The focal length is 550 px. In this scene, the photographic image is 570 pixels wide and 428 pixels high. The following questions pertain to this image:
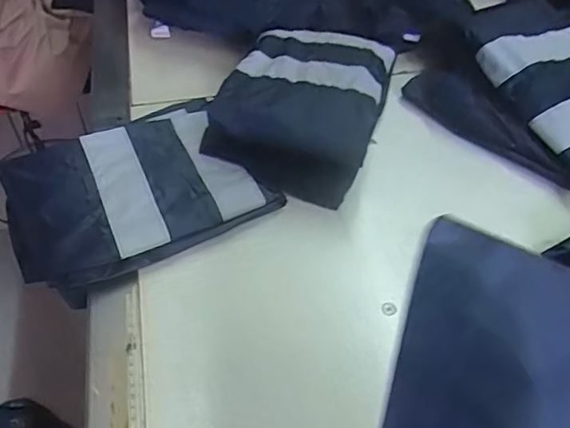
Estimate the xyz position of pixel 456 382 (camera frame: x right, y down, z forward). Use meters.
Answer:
(0.081, 0.080, 0.261)

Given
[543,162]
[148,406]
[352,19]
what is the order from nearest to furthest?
[148,406] → [543,162] → [352,19]

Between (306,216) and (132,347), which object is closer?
(132,347)

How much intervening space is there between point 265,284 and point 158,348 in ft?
0.40

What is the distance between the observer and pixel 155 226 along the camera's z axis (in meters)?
0.56

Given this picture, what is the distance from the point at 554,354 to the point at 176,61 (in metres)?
0.68

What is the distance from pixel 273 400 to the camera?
48.5 centimetres

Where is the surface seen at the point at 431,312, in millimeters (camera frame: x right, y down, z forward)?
(74, 50, 278)

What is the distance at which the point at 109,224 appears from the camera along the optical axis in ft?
1.86

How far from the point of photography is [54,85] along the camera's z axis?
1.27 m

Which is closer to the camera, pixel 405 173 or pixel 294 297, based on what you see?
pixel 294 297

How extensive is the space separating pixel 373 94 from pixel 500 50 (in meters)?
0.20

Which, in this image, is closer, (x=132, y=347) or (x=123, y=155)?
(x=132, y=347)

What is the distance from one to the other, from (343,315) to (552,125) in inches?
13.46

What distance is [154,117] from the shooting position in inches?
26.59

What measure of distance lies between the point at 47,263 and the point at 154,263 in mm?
100

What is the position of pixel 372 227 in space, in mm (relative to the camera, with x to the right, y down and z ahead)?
(98, 15, 621)

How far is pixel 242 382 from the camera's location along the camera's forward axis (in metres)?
0.49

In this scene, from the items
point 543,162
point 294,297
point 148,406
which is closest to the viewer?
point 148,406

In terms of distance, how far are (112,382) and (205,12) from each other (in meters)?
0.53

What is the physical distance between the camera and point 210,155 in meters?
0.63

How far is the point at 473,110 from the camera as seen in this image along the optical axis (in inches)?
27.54

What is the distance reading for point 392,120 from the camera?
73.4cm
